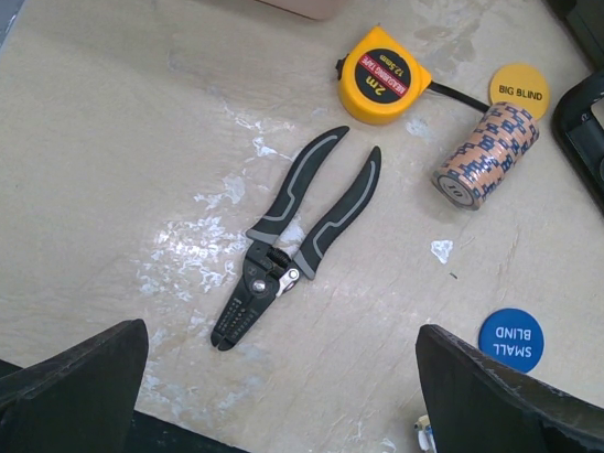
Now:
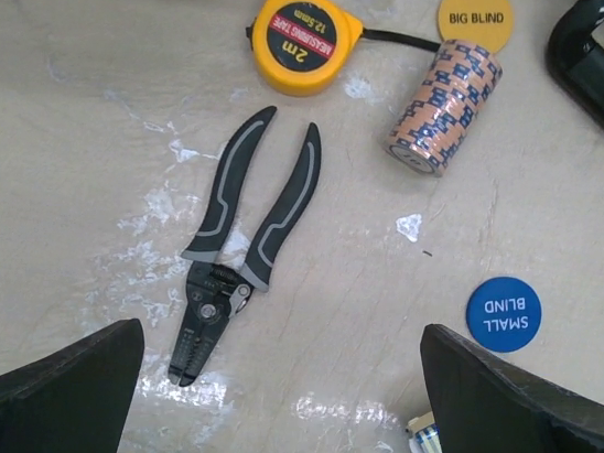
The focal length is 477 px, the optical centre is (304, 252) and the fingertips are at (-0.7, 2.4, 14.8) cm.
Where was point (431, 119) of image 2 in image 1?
[479, 158]
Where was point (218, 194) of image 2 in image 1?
[288, 188]
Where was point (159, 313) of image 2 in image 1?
[213, 281]
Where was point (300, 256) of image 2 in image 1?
[345, 256]
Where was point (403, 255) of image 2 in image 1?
[433, 273]
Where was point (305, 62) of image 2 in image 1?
[382, 96]
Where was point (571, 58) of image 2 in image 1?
[571, 123]
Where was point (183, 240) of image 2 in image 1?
[248, 222]
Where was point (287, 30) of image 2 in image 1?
[372, 68]
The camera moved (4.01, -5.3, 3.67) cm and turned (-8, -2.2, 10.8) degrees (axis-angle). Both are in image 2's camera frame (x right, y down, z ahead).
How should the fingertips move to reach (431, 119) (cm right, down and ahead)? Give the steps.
In image 1: (479, 158)
Lens distortion: small
Without the rotation = (479, 158) rotated by (8, 2.2, -10.8) degrees = (480, 49)
Shift in y = 49 − 119 = -70 px
Pixels from centre = 49 − 252 = -203 px
Depth = (focal length × move down − pixels from centre × move ahead) / shift = (477 × (-5.3) − (-203) × 3.67) / (-70) = (-2528.1 − (-745.01)) / (-70) = -1783.09 / (-70) = 25.5 cm
Right of the camera = (x − centre x) × depth / focal length = (431 − 304) × 25.5 / 477 = 6.8 cm
Down from the camera = (y − centre y) × depth / focal length = (119 − 252) × 25.5 / 477 = -7.1 cm
From the fingertips = (right, down, depth) − fingertips = (6.8, -7.1, 25.5) − (-0.7, 2.4, 14.8) = (7.5, -9.5, 10.7) cm
Would the fingertips close on that exact spot? no
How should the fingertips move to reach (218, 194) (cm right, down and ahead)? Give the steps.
In image 1: (288, 188)
Lens distortion: small
Without the rotation = (288, 188) rotated by (8, 2.2, -10.8) degrees = (288, 122)
Shift in y = 122 − 194 = -72 px
Pixels from centre = 122 − 252 = -130 px
Depth = (focal length × move down − pixels from centre × move ahead) / shift = (477 × (-5.3) − (-130) × 3.67) / (-72) = (-2528.1 − (-477.1)) / (-72) = -2051 / (-72) = 28.5 cm
Right of the camera = (x − centre x) × depth / focal length = (218 − 304) × 28.5 / 477 = -5.1 cm
Down from the camera = (y − centre y) × depth / focal length = (194 − 252) × 28.5 / 477 = -3.5 cm
From the fingertips = (right, down, depth) − fingertips = (-5.1, -3.5, 28.5) − (-0.7, 2.4, 14.8) = (-4.4, -5.9, 13.7) cm
Would the fingertips close on that exact spot? no
